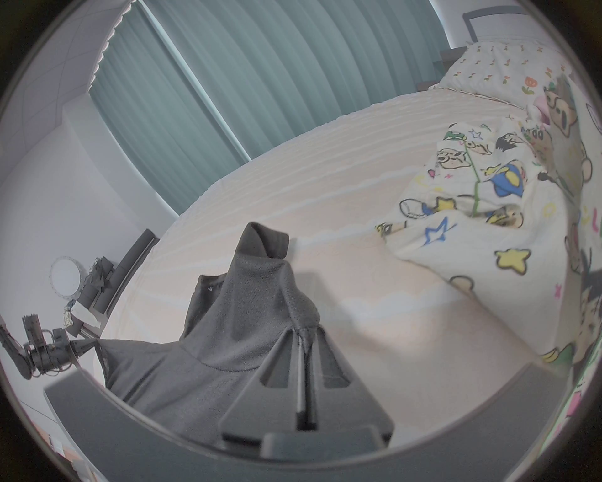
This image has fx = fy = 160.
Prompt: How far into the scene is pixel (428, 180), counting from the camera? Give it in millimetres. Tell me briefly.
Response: About 129mm from the camera.

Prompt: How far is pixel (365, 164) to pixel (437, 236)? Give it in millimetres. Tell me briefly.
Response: roughly 186mm

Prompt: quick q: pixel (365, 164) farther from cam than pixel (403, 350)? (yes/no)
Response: Yes.

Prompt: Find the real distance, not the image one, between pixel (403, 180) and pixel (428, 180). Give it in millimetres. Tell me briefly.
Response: Around 37mm.

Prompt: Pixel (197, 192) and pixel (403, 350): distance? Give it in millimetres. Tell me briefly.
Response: Approximately 2189mm.

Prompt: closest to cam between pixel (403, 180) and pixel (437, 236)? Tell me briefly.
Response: Pixel (437, 236), by the look of it.

